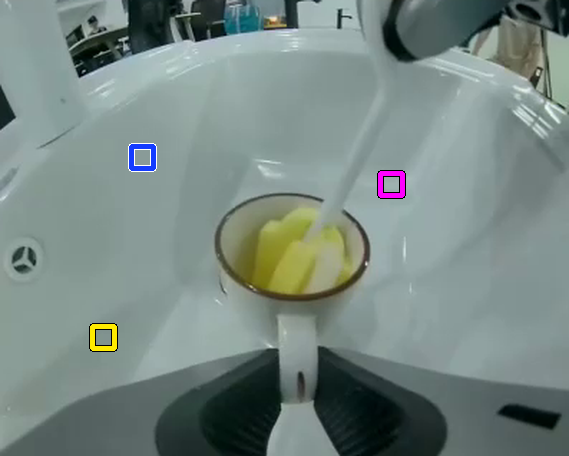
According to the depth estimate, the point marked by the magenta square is 24.4 centimeters from the camera.
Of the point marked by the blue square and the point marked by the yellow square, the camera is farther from the point marked by the blue square.
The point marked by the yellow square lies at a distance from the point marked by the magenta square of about 32.5 centimeters.
